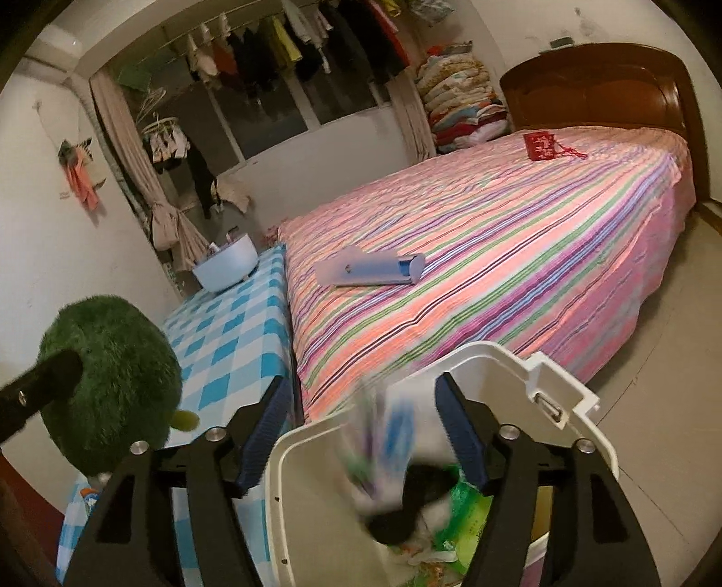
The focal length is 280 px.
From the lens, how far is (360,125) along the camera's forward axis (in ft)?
8.260

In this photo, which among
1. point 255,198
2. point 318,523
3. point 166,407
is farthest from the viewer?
point 255,198

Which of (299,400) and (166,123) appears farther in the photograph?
(166,123)

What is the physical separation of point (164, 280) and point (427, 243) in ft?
5.389

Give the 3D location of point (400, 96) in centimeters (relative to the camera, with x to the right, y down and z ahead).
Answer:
(39.3, -200.0, 231.4)

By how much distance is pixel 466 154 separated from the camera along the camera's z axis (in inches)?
50.85

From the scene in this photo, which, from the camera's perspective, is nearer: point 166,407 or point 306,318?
point 166,407

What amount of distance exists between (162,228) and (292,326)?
4.908ft

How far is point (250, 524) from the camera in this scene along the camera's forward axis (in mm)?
146

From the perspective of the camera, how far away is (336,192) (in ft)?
8.828

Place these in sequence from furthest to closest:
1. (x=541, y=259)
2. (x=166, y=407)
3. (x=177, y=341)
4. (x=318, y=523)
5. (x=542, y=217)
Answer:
1. (x=177, y=341)
2. (x=542, y=217)
3. (x=541, y=259)
4. (x=318, y=523)
5. (x=166, y=407)

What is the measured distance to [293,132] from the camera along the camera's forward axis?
7.867 ft

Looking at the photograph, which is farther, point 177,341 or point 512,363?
point 177,341

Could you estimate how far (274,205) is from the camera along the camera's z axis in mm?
2557

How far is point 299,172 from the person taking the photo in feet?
8.292

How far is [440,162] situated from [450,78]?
1.340 metres

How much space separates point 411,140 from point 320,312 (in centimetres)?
274.8

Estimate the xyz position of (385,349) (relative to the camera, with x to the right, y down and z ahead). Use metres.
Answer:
(0.026, 0.059, 0.289)

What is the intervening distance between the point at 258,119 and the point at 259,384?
9.176 ft

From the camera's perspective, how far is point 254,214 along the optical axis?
8.056 feet

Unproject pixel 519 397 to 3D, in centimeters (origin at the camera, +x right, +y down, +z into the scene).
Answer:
(12.4, 8.0, 18.4)

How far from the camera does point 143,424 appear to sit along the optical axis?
103mm

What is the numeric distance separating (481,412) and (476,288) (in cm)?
24.7
